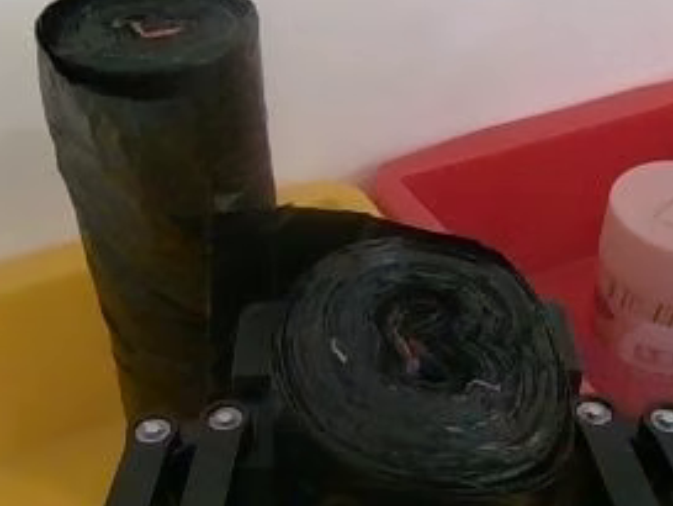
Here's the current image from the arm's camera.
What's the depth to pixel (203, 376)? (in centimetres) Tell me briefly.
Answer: From where the picture was taken, pixel (203, 376) is about 23.8cm away.
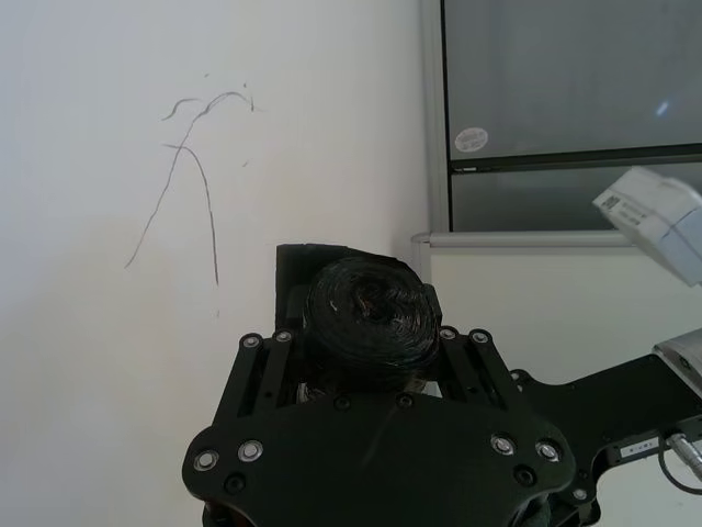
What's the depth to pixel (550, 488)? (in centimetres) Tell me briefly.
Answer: From where the picture was taken, pixel (550, 488) is about 10.2cm away.
